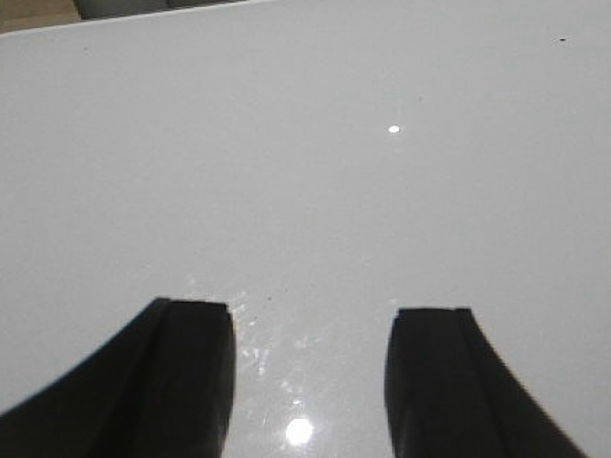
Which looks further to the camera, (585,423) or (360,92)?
(360,92)

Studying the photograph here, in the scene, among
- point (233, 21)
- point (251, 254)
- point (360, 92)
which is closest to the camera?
point (251, 254)

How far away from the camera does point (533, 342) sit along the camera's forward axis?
0.42 m

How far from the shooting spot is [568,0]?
712 millimetres

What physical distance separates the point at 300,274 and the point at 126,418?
1.300ft

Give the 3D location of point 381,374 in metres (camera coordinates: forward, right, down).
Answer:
(0.413, 0.045, 0.087)

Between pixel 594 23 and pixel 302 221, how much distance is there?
1.268 ft

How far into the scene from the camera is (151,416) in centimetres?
8.8

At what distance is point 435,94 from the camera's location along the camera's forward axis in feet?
2.03

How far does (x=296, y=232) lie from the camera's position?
1.678 ft

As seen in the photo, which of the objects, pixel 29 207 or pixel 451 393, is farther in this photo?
pixel 29 207

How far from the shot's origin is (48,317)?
1.581ft

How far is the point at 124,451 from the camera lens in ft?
0.27

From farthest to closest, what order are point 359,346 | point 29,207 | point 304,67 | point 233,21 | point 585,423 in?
point 233,21 → point 304,67 → point 29,207 → point 359,346 → point 585,423

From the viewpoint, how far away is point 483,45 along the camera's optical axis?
2.194 ft

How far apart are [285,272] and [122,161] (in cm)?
21.1

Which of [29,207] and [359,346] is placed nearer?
[359,346]

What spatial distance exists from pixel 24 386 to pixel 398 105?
14.79 inches

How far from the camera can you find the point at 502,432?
3.31 inches

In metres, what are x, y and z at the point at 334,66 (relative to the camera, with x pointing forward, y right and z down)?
(0.675, 0.029, -0.162)

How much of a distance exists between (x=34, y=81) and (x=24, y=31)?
12.7 cm

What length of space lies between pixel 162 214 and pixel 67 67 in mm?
288

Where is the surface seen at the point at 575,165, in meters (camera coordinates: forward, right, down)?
(0.525, 0.209, -0.049)
